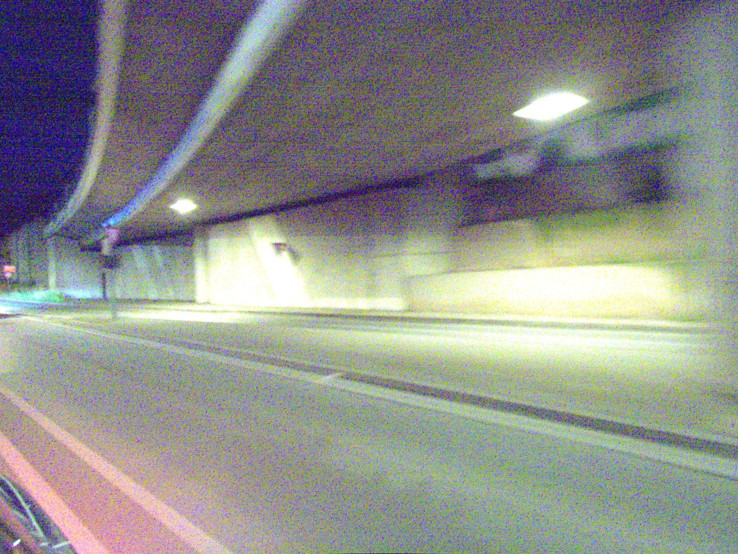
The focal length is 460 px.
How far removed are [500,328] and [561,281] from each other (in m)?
2.89

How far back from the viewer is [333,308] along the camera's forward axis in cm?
2054

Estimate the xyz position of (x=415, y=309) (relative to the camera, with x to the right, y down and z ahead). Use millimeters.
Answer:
(1793, 1177, 17449)

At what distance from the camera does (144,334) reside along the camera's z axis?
12.7m

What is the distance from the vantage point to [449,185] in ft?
58.6

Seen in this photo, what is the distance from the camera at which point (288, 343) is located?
989cm

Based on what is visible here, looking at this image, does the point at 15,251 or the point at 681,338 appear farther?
the point at 15,251

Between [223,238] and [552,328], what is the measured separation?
19.3m

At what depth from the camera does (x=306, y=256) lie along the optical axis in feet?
70.7

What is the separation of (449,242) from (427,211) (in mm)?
1470

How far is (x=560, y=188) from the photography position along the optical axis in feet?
52.4

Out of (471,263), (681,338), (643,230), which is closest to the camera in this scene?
(681,338)

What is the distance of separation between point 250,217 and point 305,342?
18.1m

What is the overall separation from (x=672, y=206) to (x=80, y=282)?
44341 millimetres

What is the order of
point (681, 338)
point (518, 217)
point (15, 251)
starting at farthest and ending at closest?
point (15, 251) → point (518, 217) → point (681, 338)

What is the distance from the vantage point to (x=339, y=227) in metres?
20.1

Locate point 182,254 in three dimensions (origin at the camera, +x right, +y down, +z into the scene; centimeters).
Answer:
(-1252, -145, 3156)

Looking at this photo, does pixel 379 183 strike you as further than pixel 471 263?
Yes

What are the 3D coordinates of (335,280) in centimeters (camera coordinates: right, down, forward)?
(-146, 12, 2040)

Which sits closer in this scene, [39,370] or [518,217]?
[39,370]

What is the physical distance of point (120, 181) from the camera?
66.9 feet

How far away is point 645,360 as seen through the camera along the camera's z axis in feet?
20.8

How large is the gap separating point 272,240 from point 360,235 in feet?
19.0
